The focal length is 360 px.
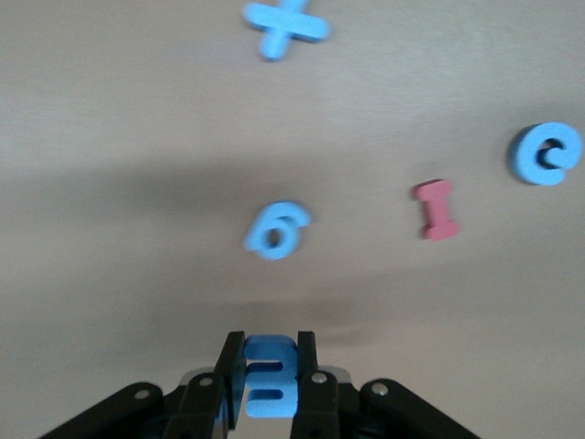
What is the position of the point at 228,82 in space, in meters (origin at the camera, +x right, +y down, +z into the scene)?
(-0.031, -0.065, 0.166)

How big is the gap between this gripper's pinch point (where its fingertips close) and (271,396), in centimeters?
2.7

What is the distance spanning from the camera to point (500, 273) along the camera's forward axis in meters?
0.190

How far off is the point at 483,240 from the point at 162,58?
7.26 inches

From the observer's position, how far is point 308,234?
0.604 ft

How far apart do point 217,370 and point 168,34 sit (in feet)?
0.481

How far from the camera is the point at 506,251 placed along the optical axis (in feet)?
0.613

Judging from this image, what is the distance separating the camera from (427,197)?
17.3 centimetres

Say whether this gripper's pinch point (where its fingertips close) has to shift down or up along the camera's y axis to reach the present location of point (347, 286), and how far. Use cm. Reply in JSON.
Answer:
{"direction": "up", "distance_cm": 2.4}

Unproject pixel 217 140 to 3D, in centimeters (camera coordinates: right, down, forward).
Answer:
(-3.8, -3.9, 17.3)

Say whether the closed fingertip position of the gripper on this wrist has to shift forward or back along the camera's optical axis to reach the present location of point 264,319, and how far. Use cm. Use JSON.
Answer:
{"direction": "forward", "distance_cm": 3.1}

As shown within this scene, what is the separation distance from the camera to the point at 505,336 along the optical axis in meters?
0.198

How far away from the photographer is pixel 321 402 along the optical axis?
0.101 metres

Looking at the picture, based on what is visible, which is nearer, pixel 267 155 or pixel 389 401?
pixel 389 401

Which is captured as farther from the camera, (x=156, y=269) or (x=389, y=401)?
(x=156, y=269)

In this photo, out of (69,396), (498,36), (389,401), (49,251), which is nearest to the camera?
(389,401)

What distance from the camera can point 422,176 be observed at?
177 millimetres

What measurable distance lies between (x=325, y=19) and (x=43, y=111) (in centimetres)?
14.1

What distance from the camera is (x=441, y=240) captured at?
185mm

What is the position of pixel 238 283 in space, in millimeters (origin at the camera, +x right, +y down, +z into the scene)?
(-30, 33, 190)

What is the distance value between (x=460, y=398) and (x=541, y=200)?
122 millimetres

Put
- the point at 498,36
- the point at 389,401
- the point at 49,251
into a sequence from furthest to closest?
the point at 49,251 → the point at 498,36 → the point at 389,401

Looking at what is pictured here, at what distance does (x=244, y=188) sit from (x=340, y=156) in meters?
0.050

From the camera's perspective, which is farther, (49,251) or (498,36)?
(49,251)

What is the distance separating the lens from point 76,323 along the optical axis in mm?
195

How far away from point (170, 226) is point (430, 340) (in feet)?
0.513

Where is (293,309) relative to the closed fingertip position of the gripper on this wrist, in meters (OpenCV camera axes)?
(0.010, -0.011, 0.030)
